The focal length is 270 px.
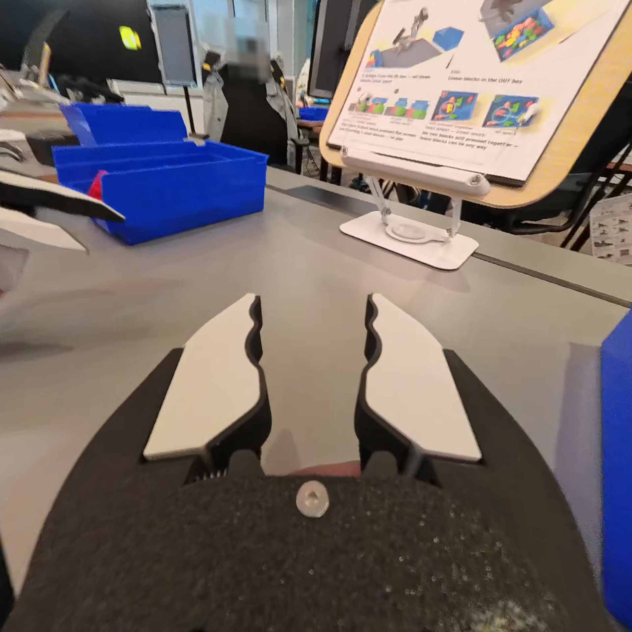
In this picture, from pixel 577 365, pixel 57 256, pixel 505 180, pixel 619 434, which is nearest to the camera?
pixel 619 434

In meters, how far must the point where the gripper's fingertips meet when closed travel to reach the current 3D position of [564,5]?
0.437

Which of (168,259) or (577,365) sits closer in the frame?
(577,365)

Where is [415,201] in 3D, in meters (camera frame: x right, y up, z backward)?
(0.783, 0.902, -2.091)

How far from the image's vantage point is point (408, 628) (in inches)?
1.43

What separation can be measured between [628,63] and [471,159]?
143 mm

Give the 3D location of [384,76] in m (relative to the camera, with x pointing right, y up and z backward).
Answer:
(0.099, 0.347, -0.384)

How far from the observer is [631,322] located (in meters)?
0.251

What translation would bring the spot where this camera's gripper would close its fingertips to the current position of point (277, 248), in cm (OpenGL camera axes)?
(-6.1, 10.0, -28.8)

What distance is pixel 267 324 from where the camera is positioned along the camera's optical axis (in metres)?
0.289

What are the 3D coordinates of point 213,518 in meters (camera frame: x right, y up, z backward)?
(-0.018, -0.036, -0.047)

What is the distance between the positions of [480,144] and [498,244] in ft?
0.816

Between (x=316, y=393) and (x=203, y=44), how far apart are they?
204.7 cm

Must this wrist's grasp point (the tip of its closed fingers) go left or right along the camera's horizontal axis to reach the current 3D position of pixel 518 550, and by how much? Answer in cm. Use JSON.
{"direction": "right", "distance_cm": 3.4}

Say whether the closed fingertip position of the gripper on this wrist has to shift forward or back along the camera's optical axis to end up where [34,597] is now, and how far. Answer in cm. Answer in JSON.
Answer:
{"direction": "back", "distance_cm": 10.2}

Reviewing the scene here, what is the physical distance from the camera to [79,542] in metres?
0.047

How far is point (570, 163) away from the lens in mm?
280

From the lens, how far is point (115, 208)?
35.9 cm

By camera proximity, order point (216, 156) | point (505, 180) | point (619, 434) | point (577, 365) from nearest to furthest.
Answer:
point (619, 434) < point (577, 365) < point (505, 180) < point (216, 156)

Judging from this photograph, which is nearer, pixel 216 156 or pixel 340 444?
pixel 340 444

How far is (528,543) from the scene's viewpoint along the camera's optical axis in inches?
1.86

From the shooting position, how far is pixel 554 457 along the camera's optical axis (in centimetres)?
19.8

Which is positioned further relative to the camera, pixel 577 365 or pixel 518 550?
pixel 577 365

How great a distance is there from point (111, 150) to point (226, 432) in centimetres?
63.7

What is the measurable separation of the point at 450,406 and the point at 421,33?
1.662ft

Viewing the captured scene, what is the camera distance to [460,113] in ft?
1.090

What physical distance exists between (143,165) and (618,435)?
75.8 cm
